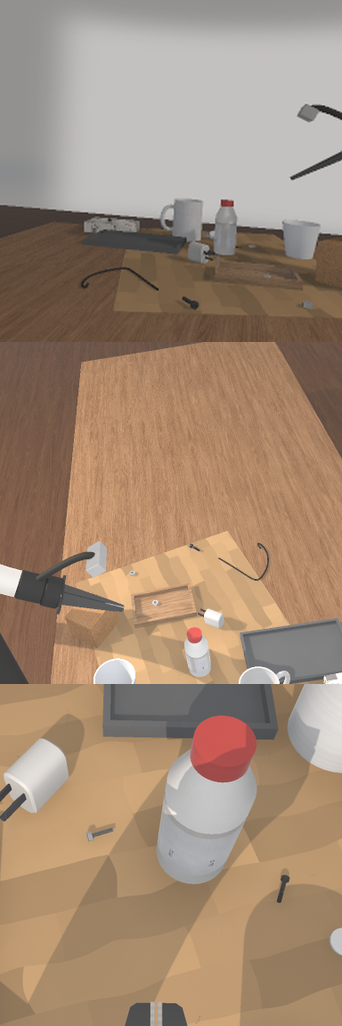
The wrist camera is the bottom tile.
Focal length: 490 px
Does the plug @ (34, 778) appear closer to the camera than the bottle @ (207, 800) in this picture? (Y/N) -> N
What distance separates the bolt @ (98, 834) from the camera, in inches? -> About 13.2 inches
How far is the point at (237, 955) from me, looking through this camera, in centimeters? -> About 31.3 centimeters
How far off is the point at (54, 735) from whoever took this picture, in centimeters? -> About 37.4 centimeters
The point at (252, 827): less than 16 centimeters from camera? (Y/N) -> N
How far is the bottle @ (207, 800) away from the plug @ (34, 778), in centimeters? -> About 12.7 centimeters
